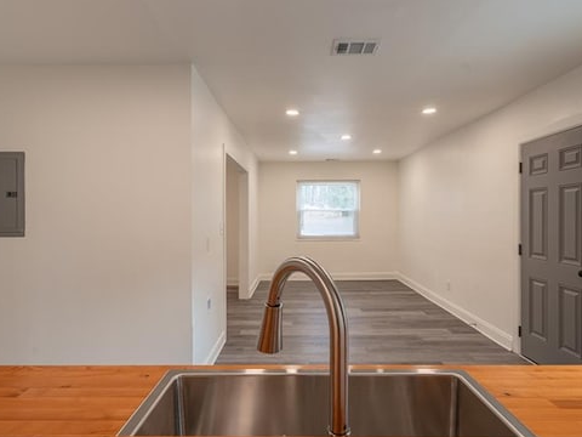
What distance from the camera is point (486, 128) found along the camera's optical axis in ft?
13.9

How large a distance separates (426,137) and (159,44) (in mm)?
4176

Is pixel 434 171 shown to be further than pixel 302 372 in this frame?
Yes

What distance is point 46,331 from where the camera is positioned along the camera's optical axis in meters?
2.99

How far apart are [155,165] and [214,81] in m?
0.89

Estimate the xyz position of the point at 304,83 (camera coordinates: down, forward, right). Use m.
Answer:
(-1.14, 3.24, 0.12)

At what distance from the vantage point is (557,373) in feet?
3.34

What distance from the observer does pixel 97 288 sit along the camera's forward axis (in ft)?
9.81

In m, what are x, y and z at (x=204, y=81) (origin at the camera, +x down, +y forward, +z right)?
(-1.15, 3.26, -0.73)

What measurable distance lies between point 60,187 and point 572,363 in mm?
4147

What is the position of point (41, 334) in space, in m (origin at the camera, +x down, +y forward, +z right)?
(0.89, 3.00, -1.92)

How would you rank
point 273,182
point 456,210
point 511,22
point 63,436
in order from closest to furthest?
point 63,436, point 511,22, point 456,210, point 273,182

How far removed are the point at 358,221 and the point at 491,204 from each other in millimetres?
3907

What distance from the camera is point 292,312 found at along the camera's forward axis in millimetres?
5188

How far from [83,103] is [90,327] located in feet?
5.63

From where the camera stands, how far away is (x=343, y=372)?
73 centimetres

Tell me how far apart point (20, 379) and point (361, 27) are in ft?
7.56

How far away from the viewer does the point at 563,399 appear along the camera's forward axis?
0.86 metres

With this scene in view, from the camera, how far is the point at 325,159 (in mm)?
7631

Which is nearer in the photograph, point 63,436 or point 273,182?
point 63,436

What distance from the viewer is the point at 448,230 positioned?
5390mm

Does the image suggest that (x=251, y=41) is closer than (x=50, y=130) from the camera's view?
Yes

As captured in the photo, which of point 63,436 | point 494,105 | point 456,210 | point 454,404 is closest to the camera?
point 63,436
